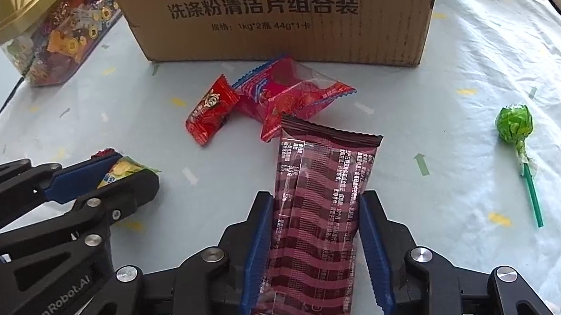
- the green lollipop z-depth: 147 millimeters.
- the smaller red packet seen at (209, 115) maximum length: 40 millimeters.
